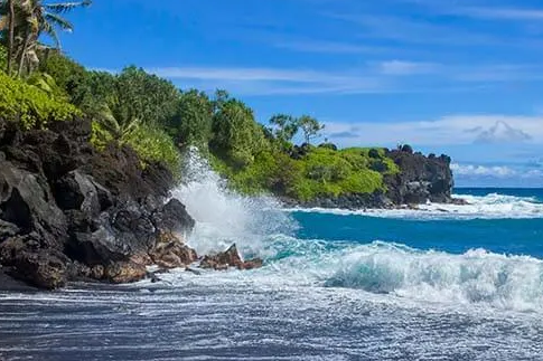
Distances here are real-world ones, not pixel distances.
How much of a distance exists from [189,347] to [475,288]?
28.7 feet

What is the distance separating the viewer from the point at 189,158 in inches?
2091

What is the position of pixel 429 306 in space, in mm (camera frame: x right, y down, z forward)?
(3494, 2802, 16840)

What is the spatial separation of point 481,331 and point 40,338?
299 inches

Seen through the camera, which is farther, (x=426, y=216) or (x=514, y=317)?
(x=426, y=216)

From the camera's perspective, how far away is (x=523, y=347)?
483 inches

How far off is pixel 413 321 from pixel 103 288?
7.74 m

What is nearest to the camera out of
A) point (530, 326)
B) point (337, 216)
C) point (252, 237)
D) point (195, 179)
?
point (530, 326)

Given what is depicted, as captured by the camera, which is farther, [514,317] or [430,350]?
[514,317]

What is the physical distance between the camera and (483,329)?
45.6 feet

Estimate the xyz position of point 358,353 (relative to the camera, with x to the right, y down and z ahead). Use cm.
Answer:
(133, 264, 1159)

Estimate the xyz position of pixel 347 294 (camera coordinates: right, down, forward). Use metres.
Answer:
(1.88, 2.82, 18.84)

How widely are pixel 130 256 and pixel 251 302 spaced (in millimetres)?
5339

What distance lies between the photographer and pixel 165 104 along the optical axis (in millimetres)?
61939

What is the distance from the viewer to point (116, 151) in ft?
101

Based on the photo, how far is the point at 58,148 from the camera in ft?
79.8

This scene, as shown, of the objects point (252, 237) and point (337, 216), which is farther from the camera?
point (337, 216)

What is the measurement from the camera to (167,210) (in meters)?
29.3

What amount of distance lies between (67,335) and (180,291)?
6294 mm

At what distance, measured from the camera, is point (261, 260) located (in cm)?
2494

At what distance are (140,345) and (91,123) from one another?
17857 mm

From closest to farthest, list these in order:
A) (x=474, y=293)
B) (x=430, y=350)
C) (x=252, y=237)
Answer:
(x=430, y=350) < (x=474, y=293) < (x=252, y=237)

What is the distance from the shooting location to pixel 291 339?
41.3 ft
